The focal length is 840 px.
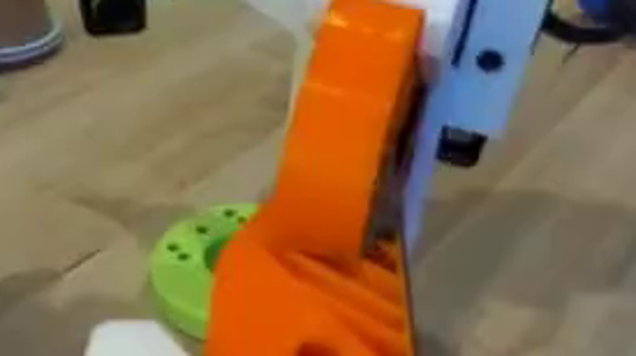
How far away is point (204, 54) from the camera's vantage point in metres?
0.621

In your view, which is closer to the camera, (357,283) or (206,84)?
(357,283)

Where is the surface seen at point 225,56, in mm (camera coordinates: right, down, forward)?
(-67, -88, 619)

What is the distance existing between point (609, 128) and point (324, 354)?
0.470 m

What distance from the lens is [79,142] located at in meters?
0.522

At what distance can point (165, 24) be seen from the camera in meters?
0.659

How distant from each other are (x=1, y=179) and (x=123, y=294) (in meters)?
0.130

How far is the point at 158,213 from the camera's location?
465mm

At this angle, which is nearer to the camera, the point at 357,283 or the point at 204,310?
the point at 357,283

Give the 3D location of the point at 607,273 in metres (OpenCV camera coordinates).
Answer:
(0.149, 0.050, 0.434)

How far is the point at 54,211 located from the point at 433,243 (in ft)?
0.685

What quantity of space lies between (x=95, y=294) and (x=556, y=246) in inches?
9.52

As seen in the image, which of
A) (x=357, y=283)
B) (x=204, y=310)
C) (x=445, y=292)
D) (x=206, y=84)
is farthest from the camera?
(x=206, y=84)

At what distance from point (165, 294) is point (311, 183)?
0.814 ft

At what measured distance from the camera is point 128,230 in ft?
1.485

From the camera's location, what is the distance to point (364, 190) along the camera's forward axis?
0.157m

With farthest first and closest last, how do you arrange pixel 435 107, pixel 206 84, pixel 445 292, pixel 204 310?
pixel 206 84
pixel 445 292
pixel 204 310
pixel 435 107

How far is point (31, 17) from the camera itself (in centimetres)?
59.4

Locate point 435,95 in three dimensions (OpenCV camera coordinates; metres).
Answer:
(0.032, -0.022, 0.233)

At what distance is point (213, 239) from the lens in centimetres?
41.9

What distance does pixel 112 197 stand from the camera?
0.476m

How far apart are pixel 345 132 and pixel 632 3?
0.547 metres
